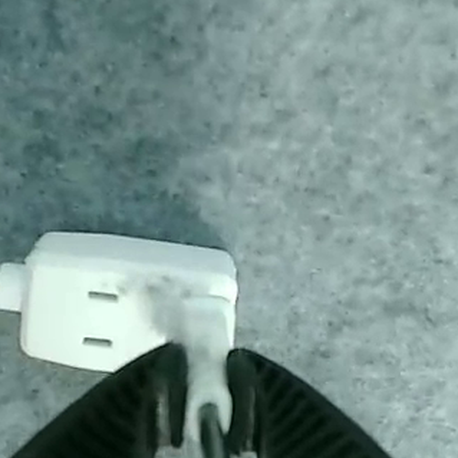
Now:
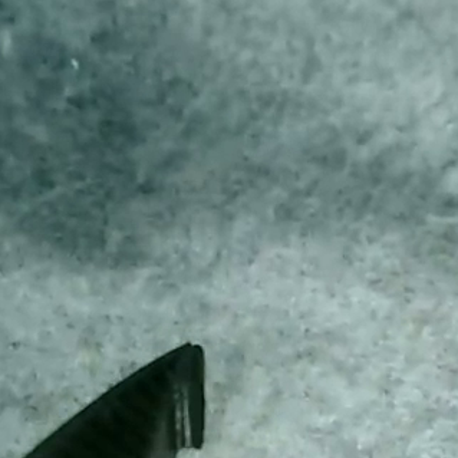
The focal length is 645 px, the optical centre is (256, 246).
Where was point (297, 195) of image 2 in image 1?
out of view
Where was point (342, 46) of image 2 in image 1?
out of view
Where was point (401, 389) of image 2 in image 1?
out of view
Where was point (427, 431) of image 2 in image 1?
out of view
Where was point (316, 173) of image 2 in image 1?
out of view
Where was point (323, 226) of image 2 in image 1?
out of view
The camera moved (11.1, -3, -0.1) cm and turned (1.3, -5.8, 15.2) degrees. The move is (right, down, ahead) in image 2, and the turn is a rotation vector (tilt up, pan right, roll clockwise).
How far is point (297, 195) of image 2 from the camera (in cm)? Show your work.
In image 1: out of view, so can't triangulate
Depth ≈ 13.1 cm
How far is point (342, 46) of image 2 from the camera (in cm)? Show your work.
In image 1: out of view, so can't triangulate
Depth ≈ 11.9 cm
